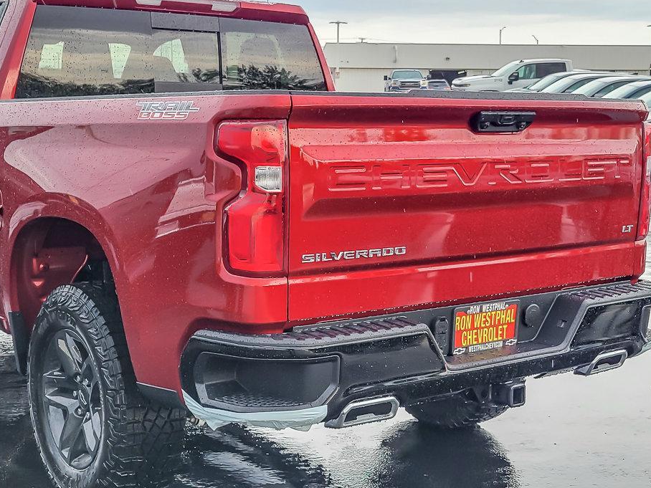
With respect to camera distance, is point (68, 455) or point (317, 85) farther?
point (317, 85)

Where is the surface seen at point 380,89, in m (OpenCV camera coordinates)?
(4.03, -11.37, 71.91)

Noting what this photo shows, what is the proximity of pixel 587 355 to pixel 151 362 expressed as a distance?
5.78ft

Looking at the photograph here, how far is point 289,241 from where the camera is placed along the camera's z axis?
3.26 meters

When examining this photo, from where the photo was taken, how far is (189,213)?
3.32m

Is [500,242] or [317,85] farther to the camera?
[317,85]

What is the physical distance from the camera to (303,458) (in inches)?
182

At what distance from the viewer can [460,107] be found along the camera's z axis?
3585mm

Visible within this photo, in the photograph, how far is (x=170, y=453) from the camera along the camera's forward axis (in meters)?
3.84

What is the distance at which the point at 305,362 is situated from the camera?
3214mm

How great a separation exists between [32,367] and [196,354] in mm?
1256

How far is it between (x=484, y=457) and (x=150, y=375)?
1.87 m

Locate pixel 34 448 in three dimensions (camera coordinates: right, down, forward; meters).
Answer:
(-1.42, 1.00, 4.79)

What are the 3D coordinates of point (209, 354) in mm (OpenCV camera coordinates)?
(-390, 372, 3300)

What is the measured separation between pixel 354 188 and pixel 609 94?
20.4m

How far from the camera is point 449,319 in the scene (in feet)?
12.1

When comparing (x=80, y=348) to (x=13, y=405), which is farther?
(x=13, y=405)

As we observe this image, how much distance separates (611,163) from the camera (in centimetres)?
410

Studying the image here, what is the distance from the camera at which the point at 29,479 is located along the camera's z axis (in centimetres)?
441

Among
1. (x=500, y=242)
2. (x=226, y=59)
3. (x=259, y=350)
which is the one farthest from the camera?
(x=226, y=59)

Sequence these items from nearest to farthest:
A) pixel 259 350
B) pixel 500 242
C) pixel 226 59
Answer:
pixel 259 350
pixel 500 242
pixel 226 59

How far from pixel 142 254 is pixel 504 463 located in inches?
82.8

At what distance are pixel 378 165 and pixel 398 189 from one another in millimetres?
129
